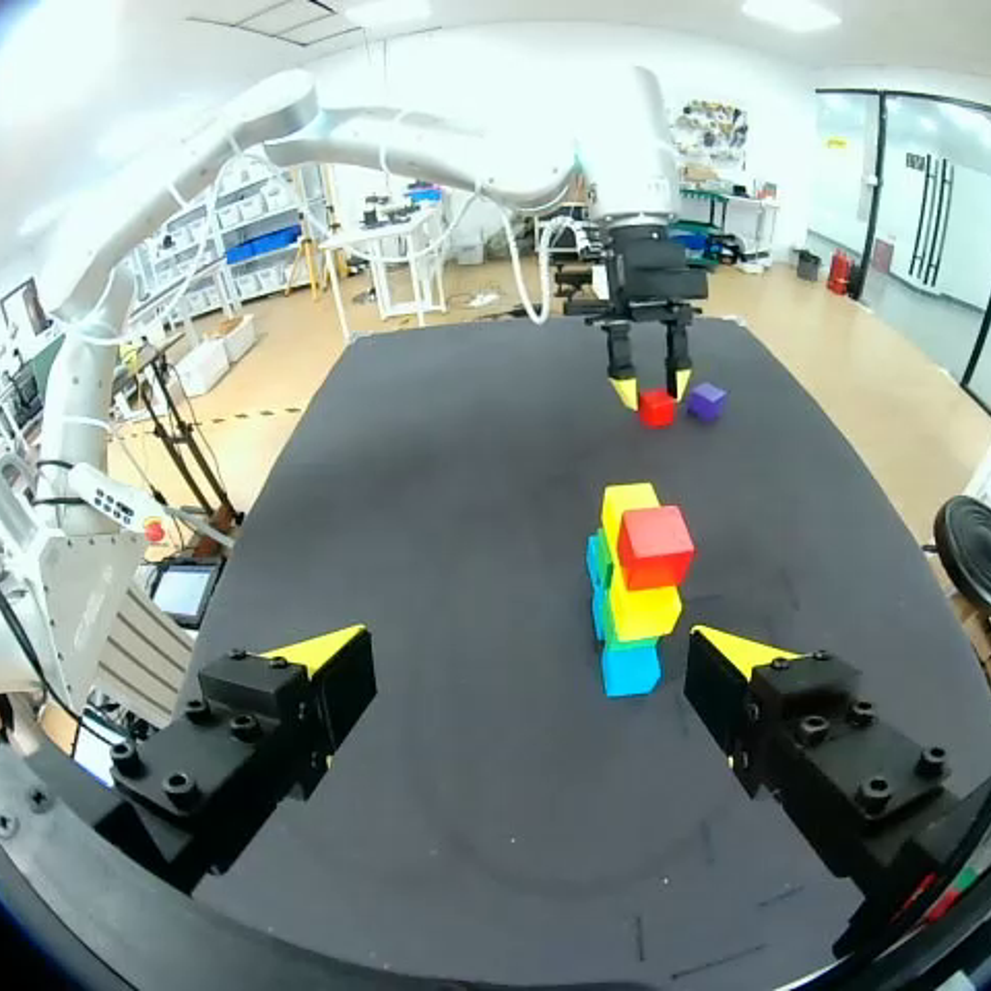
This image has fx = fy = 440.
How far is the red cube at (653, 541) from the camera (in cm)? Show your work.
Physical size ~ 3.9 cm
Opposite edges: (650, 509), (659, 587)
Apparent size = sqrt((659 - 650)**2 + (587 - 509)**2) = 79 px
Distance = focal length * physical size / apparent size = 440 * 3.9 / 79 = 21.7 cm
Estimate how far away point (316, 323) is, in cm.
286.6
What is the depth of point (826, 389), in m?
2.04
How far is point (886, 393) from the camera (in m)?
2.03
